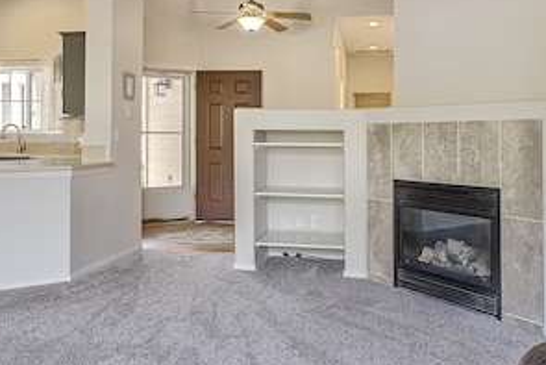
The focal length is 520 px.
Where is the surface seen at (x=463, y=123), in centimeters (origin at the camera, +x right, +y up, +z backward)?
(127, 41, -349)

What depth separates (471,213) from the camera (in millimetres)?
3539

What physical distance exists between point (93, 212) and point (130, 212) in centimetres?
70

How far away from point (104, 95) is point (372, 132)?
236 cm

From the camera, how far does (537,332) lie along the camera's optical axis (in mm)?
3209

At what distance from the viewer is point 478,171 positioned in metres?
3.44

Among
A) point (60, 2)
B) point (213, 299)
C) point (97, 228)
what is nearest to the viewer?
point (213, 299)

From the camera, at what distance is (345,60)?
8.51 metres

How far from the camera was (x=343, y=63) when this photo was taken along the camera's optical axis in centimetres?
798

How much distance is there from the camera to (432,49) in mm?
3803

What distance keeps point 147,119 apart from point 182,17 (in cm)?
146

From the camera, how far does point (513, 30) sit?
3.35 m

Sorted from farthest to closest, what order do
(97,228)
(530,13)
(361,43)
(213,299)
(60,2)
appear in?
(361,43), (60,2), (97,228), (213,299), (530,13)

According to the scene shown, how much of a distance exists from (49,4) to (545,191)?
20.3ft

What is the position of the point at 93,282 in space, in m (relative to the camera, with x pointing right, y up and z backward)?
(-1.39, -0.75, -4.17)

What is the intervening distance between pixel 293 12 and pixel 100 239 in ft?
12.2

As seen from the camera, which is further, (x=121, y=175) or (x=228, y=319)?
(x=121, y=175)

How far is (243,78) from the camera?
6.82 meters

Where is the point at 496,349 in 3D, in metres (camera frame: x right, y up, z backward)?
(1.21, -0.88, -3.00)

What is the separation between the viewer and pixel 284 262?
492 centimetres

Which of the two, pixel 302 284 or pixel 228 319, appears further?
pixel 302 284

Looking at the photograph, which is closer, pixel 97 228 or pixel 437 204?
pixel 437 204

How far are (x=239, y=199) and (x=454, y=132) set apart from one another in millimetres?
1961
